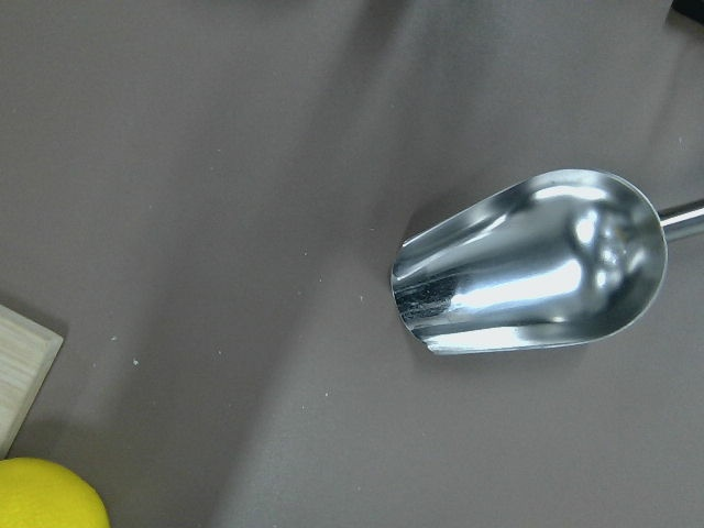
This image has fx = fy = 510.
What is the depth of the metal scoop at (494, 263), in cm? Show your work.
Physical size: about 15.1 cm
Edges: (392, 271), (666, 250)
Apparent size = sqrt((666 - 392)^2 + (271 - 250)^2) = 275 px
Distance = focal length * physical size / apparent size = 510 * 15.1 / 275 = 28.0 cm
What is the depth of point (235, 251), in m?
0.315
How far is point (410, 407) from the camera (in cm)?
31.6
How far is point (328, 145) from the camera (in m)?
0.316
